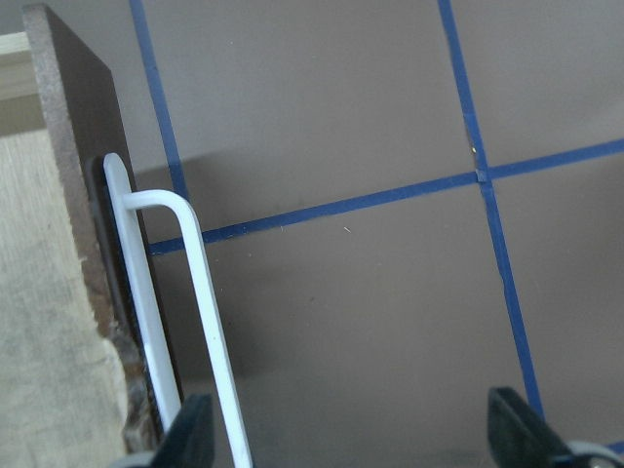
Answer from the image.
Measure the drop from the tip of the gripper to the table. The tips are 20.7 centimetres up.
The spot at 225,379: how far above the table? It's 14.5 centimetres up.
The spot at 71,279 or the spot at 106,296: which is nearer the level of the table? It's the spot at 71,279.
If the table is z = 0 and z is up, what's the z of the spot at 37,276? It's 11.8 centimetres up.
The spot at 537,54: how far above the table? Its height is 0.0 centimetres.
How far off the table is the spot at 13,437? It's 11.9 centimetres up.
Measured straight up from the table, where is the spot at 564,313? Its height is 0.0 centimetres.
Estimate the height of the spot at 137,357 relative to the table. Its height is 16.7 centimetres.
